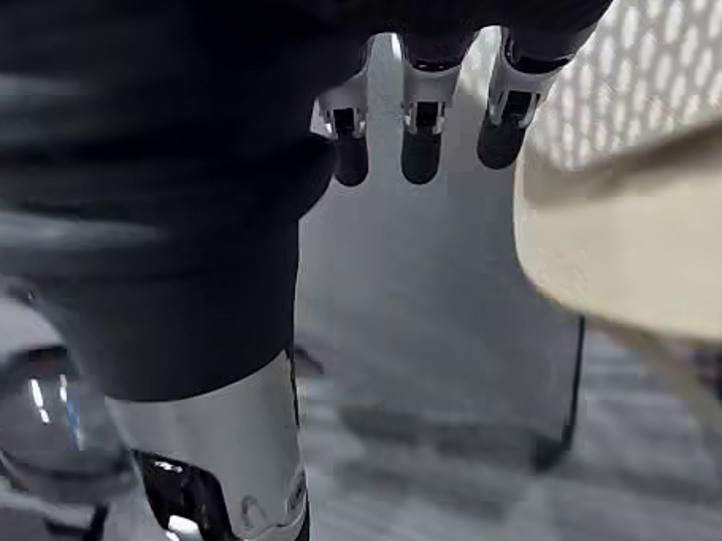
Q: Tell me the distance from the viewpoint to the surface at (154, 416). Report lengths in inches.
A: 2.7
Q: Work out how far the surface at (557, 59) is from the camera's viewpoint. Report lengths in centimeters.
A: 10.7
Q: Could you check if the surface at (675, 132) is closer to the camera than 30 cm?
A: yes
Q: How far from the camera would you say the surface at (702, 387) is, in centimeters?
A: 60.1
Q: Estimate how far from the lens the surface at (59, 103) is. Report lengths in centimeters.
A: 4.6
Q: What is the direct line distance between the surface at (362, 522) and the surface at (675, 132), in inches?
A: 36.5
